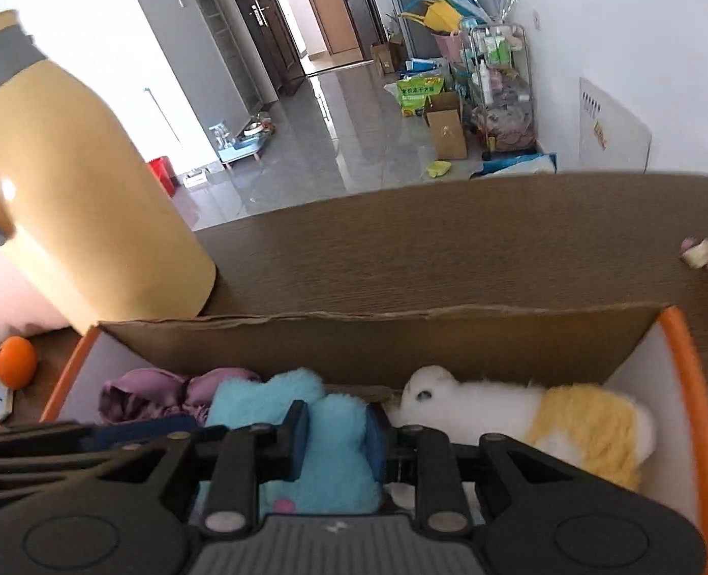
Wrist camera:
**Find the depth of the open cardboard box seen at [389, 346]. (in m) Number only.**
0.159

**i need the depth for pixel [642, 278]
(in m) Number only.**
0.203

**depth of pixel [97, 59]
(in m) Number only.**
1.775

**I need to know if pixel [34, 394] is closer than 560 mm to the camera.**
Yes.

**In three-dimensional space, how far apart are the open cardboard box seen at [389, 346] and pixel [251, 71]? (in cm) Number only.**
378.7

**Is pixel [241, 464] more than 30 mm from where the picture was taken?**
Yes.

